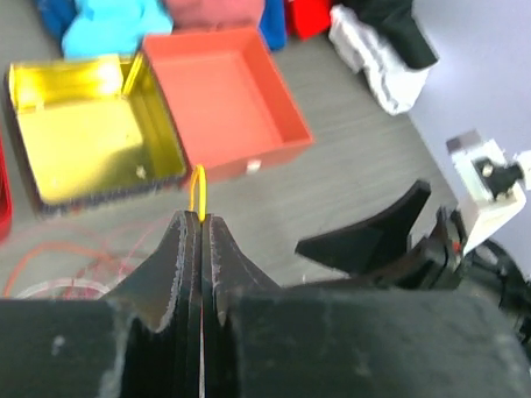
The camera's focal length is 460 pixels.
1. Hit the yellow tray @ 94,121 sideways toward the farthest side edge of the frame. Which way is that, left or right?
right
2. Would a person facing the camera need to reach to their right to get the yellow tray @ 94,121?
yes
